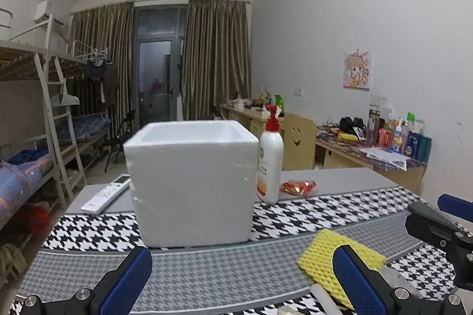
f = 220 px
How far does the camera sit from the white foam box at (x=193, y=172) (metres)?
Around 0.260 metres
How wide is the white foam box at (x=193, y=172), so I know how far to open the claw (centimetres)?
Around 15.8 centimetres
